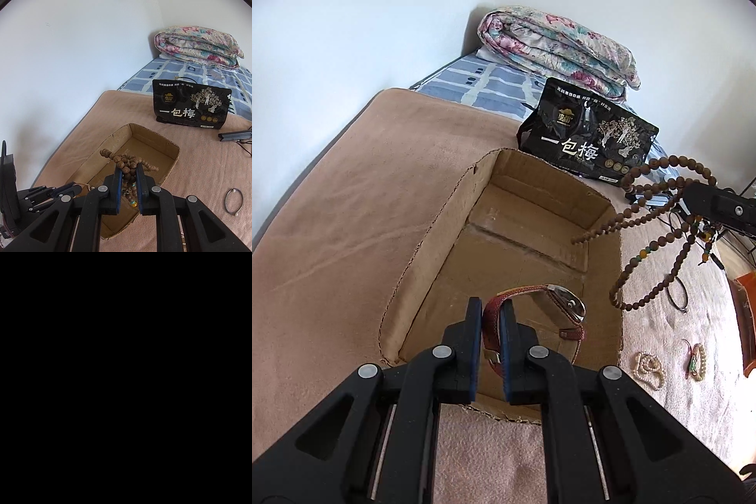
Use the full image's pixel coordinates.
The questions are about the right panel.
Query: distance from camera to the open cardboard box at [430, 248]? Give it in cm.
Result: 18.3 cm
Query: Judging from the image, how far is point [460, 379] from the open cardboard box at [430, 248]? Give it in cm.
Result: 13.0 cm
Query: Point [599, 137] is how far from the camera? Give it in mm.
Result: 346 mm
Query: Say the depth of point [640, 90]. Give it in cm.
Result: 111.5 cm
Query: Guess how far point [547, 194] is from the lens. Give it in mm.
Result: 304 mm
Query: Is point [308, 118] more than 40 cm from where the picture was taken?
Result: No
